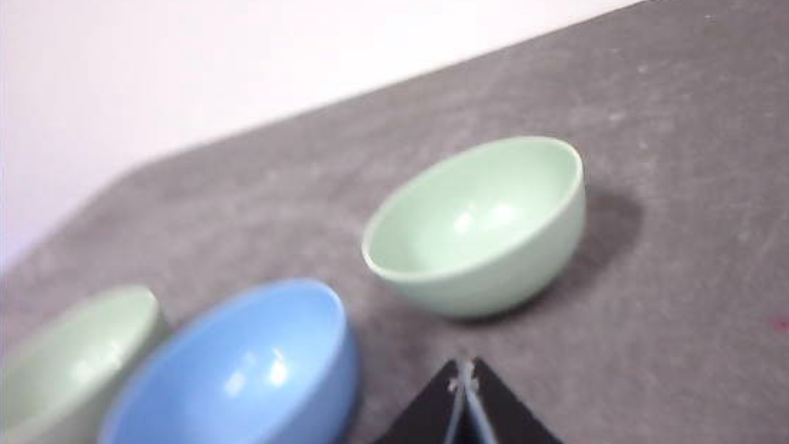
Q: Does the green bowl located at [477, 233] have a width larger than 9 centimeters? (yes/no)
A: Yes.
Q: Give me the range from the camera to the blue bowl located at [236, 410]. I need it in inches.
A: Looks like 15.0 inches.
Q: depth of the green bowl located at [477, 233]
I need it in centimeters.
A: About 43.3 centimeters from the camera.
